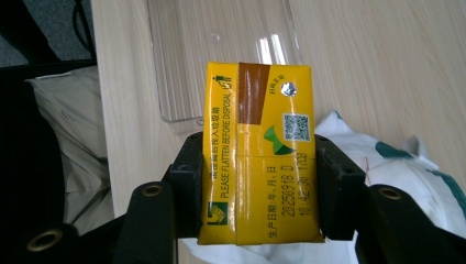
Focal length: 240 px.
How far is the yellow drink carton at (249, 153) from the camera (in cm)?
8.4
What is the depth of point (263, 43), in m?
0.341
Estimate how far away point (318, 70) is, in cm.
34.5
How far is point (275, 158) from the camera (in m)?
0.081
